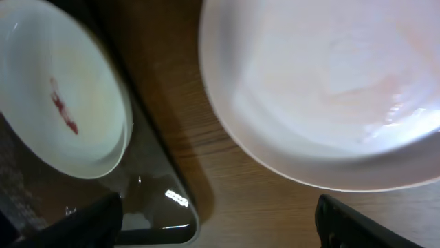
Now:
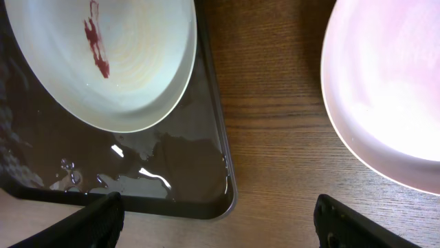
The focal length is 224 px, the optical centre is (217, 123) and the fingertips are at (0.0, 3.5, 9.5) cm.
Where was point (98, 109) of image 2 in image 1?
[77, 160]
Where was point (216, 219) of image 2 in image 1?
[190, 241]
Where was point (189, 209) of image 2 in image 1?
[170, 236]
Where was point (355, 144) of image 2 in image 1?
[270, 157]
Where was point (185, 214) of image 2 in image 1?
[169, 240]
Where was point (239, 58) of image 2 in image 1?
[166, 100]
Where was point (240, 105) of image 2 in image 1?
[180, 137]
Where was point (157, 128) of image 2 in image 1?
[125, 169]
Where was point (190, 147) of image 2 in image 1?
[153, 179]
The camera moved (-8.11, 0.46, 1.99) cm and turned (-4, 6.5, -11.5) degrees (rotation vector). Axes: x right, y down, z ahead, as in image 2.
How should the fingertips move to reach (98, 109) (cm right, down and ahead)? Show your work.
Match in image 1: (77, 160)
Lens distortion: small
Without the rotation = (77, 160) rotated by (4, -6.5, 11.5) degrees = (36, 113)
Parallax in x = 36 − 98 = -62 px
Pixels from centre = 36 − 217 = -181 px
Depth = (focal length × move right − pixels from centre × move ahead) / parallax = (224 × (-8.11) − (-181) × 1.99) / (-62) = (-1816.64 − (-360.19)) / (-62) = -1456.45 / (-62) = 23.5 cm
Right of the camera = (x − centre x) × depth / focal length = (98 − 217) × 23.5 / 224 = -12.5 cm
Down from the camera = (y − centre y) × depth / focal length = (109 − 123) × 23.5 / 224 = -1.5 cm
From the fingertips = (right, down, depth) − fingertips = (-12.5, -1.5, 23.5) − (0.0, 3.5, 9.5) = (-12.5, -5.0, 14.0) cm
Would the fingertips close on that exact spot? no
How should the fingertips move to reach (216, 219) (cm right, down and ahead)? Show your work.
Match in image 1: (190, 241)
Lens distortion: small
Without the rotation = (190, 241) rotated by (4, -6.5, 11.5) degrees = (144, 214)
Parallax in x = 144 − 216 = -72 px
Pixels from centre = 144 − 217 = -73 px
Depth = (focal length × move right − pixels from centre × move ahead) / parallax = (224 × (-8.11) − (-73) × 1.99) / (-72) = (-1816.64 − (-145.27)) / (-72) = -1671.37 / (-72) = 23.2 cm
Right of the camera = (x − centre x) × depth / focal length = (216 − 217) × 23.2 / 224 = -0.1 cm
Down from the camera = (y − centre y) × depth / focal length = (219 − 123) × 23.2 / 224 = 9.9 cm
From the fingertips = (right, down, depth) − fingertips = (-0.1, 9.9, 23.2) − (0.0, 3.5, 9.5) = (-0.1, 6.4, 13.7) cm
Would the fingertips close on that exact spot? no
